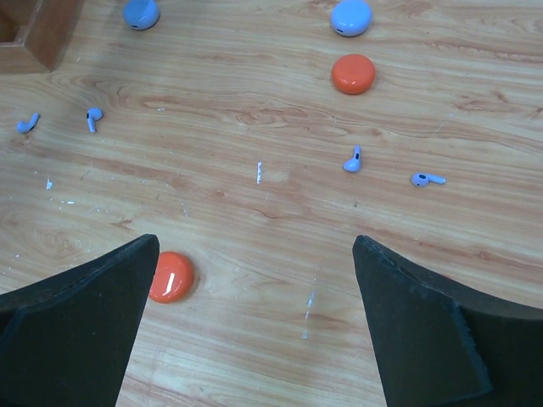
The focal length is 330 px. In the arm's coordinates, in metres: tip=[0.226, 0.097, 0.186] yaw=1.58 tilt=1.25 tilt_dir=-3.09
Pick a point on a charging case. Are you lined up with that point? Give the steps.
Charging case: pixel (351, 14)
Going straight down, the gripper lands at: (283, 291)
Offset right in the image ≈ 0.089 m
Offset up in the image ≈ 0.325 m
Image right, in the arm's axes = (cos(yaw), sin(yaw)) = (cos(1.58), sin(1.58)) = (-0.009, 1.000)
Image up, in the arm's axes = (-sin(yaw), cos(yaw)) = (-1.000, -0.009)
Move = offset right × image right + offset up × image up = 0.089 × (-0.009, 1.000) + 0.325 × (-1.000, -0.009) = (-0.326, 0.086) m
Goal = tip + move = (0.226, 0.097) + (-0.326, 0.086) = (-0.100, 0.183) m
Length of the move = √((-0.326)² + 0.086²) = 0.337 m
Lined up (within 0.02 m)? 0.337 ≥ 0.02, so no
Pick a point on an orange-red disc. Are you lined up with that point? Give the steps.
Orange-red disc: pixel (174, 275)
Going straight down, the gripper lands at: (283, 291)
Offset right in the image ≈ -0.101 m
Offset up in the image ≈ 0.013 m
Image right, in the arm's axes = (cos(yaw), sin(yaw)) = (cos(1.58), sin(1.58)) = (-0.009, 1.000)
Image up, in the arm's axes = (-sin(yaw), cos(yaw)) = (-1.000, -0.009)
Move = offset right × image right + offset up × image up = -0.101 × (-0.009, 1.000) + 0.013 × (-1.000, -0.009) = (-0.012, -0.101) m
Goal = tip + move = (0.226, 0.097) + (-0.012, -0.101) = (0.214, -0.004) m
Length of the move = √((-0.012)² + (-0.101)²) = 0.102 m
Lined up (within 0.02 m)? 0.102 ≥ 0.02, so no
